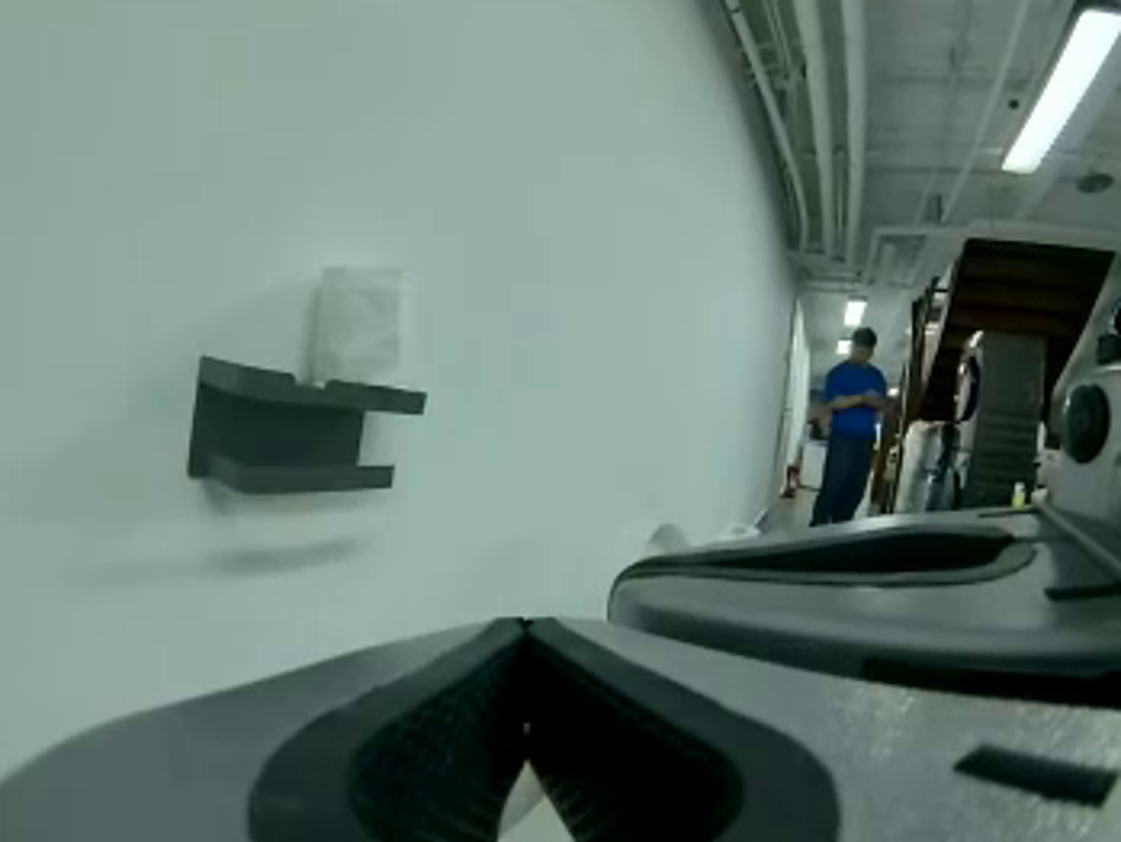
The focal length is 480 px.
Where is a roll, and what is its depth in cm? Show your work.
Pixel: (354, 329)
Opposite edges: (358, 379), (364, 267)
Apparent size = sqrt((364 - 358)^2 + (379 - 267)^2) = 112 px
Physical size: about 9.2 cm
Distance from the camera = focal length * physical size / apparent size = 480 * 9.2 / 112 = 39.4 cm
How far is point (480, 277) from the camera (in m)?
0.621
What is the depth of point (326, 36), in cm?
39.3
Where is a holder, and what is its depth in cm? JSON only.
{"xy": [293, 432], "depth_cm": 42.8}
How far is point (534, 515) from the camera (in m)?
0.795
